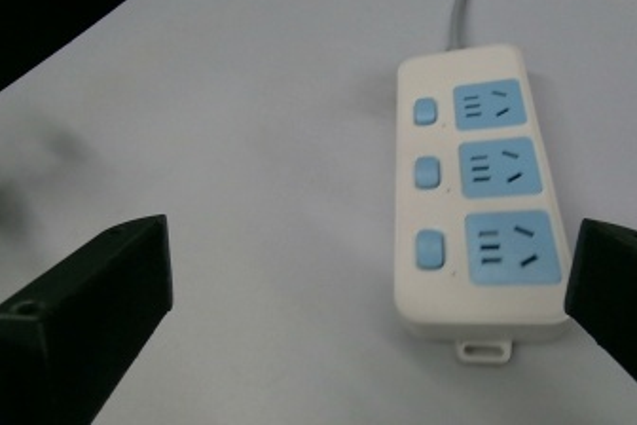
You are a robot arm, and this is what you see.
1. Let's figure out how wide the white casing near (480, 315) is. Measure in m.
Best guess: 0.069 m.
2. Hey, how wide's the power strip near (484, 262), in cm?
I'd estimate 6.9 cm.
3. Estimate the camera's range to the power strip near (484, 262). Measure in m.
Somewhere near 0.172 m.
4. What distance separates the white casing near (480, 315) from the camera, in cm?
I'd say 16.2 cm.
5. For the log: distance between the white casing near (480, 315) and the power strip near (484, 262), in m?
Roughly 0.023 m in a straight line.
